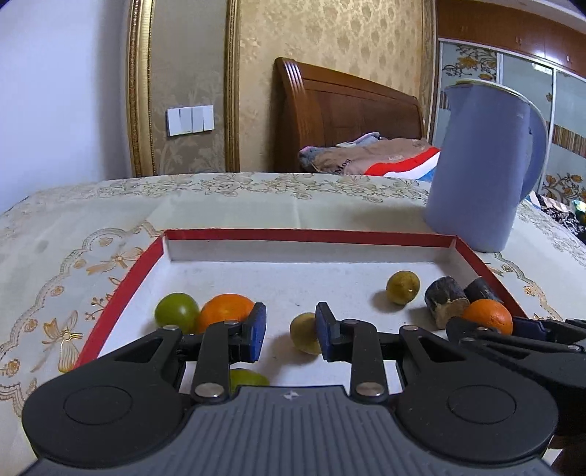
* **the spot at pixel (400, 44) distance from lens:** 1708 mm
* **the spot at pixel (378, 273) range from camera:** 260 mm
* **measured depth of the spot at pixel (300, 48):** 1056 mm
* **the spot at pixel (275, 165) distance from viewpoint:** 1208 mm
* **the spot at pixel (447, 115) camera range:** 2825 mm
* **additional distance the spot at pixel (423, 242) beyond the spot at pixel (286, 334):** 74 mm
